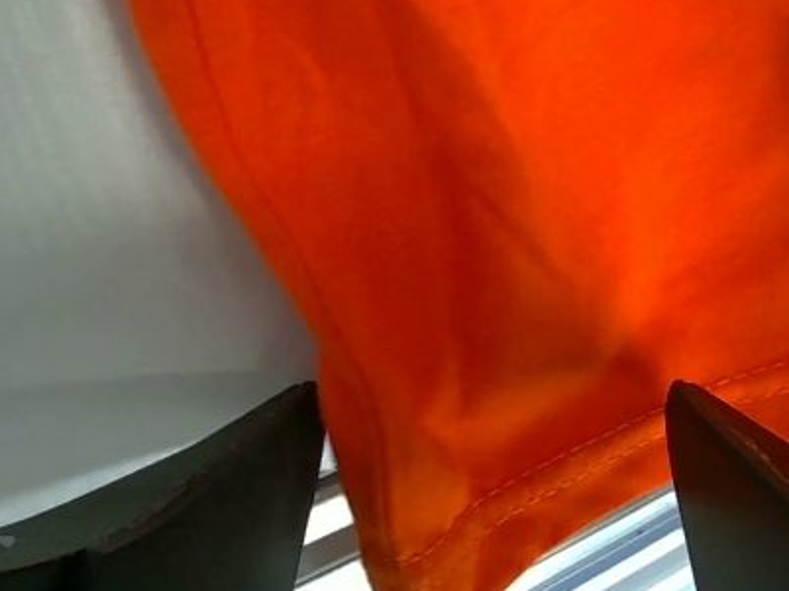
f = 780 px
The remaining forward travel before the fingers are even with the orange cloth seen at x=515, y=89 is 0.033 meters.
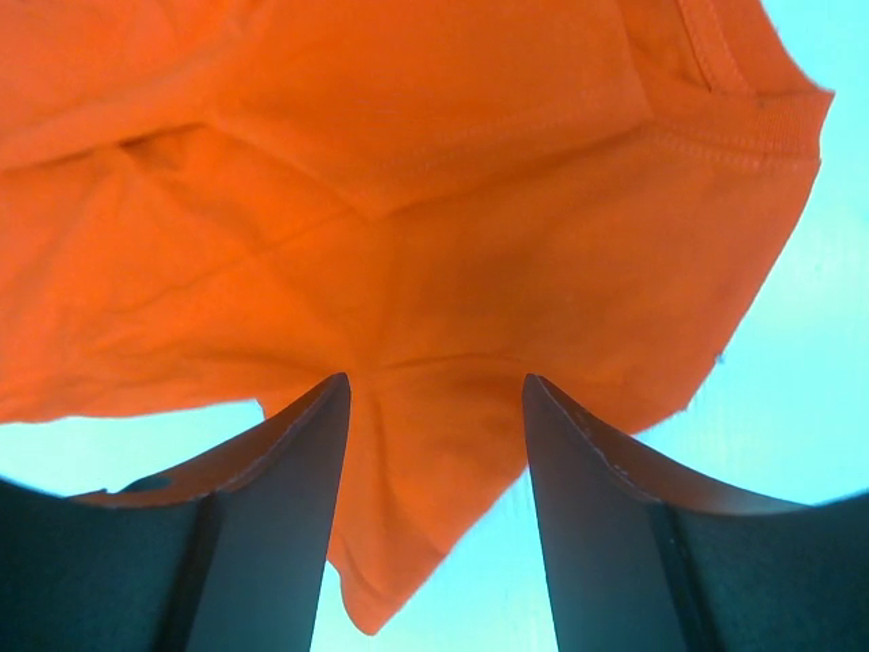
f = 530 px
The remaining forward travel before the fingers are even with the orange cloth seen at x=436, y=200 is 0.109 meters.
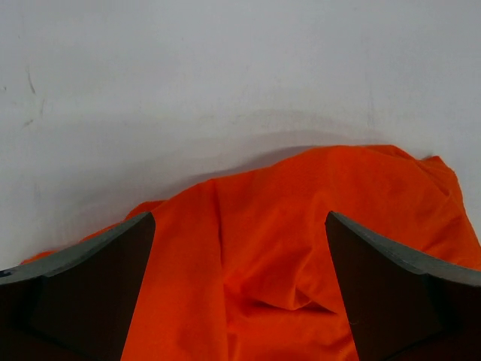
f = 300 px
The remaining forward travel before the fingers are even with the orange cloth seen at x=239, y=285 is 0.017 meters.
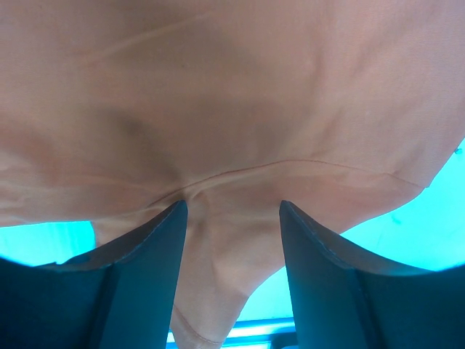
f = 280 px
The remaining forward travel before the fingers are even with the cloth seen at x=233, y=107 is 0.034 meters.
